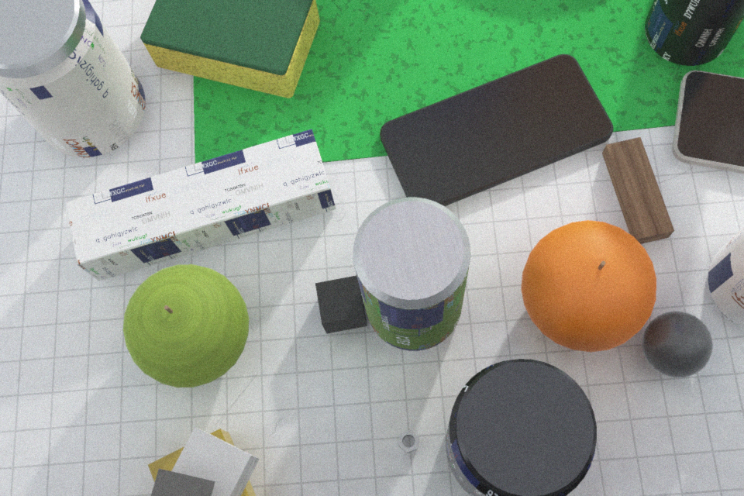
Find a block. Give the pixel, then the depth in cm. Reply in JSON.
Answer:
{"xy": [341, 304], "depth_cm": 55.1}

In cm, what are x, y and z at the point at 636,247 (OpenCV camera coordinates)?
(16.3, 0.0, 51.2)

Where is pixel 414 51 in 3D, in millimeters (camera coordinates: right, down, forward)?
(33, -151, 640)

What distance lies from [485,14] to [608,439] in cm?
33.1

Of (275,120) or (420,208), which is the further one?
(275,120)

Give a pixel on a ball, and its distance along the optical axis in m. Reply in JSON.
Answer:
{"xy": [677, 344], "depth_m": 0.516}

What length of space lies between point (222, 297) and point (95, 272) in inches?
4.49

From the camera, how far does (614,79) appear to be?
24.51 inches

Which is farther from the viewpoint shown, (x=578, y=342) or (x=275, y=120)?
(x=275, y=120)

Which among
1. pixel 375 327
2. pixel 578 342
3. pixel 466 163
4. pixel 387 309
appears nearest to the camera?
pixel 387 309

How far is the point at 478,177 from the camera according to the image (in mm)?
594

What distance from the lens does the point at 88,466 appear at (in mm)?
555

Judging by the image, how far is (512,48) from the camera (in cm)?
63.6

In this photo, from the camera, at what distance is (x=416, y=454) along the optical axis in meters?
0.545

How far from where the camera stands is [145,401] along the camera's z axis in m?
0.566

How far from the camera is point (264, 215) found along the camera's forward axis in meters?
0.574

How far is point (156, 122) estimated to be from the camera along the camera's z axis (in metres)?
0.635

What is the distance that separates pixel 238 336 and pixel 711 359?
313 millimetres

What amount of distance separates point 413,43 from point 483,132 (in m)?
0.096
